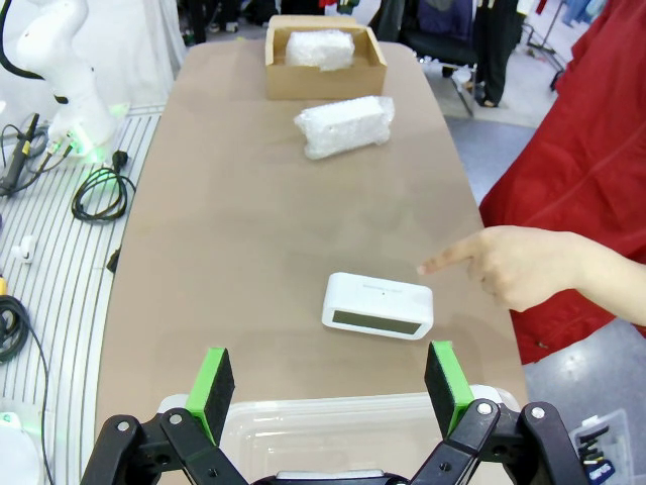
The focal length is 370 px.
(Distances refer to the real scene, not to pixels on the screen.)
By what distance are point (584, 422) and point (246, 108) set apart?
1.675 m

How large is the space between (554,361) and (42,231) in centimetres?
194.6

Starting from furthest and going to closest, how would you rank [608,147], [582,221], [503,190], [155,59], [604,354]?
[155,59]
[604,354]
[503,190]
[582,221]
[608,147]

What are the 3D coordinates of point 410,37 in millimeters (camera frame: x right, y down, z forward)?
(522, -1276, 1906)

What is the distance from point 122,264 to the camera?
0.509 meters

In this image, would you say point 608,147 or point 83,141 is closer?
point 608,147

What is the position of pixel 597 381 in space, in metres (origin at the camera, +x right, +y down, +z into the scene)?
(1.334, 0.637, 1.350)

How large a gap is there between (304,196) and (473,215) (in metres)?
0.293

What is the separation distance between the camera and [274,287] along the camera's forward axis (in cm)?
51.0

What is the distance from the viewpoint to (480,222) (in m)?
0.592

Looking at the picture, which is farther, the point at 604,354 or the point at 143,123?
the point at 604,354

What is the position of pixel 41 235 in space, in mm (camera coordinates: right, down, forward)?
(-653, -34, 674)

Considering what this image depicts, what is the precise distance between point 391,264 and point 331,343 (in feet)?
0.497

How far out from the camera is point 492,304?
514 mm

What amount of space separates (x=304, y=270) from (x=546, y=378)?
56.26 inches

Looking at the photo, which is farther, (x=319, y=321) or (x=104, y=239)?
(x=104, y=239)

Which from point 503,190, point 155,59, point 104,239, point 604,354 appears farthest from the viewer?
point 155,59

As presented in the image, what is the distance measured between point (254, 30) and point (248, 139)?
2.470 meters

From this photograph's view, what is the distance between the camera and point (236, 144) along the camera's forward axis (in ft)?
2.124

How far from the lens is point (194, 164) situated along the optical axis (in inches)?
24.35

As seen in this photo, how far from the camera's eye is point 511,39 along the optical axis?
1.825 m

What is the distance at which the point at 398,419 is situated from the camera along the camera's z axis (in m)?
0.395

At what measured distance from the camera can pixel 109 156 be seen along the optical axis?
2.619ft
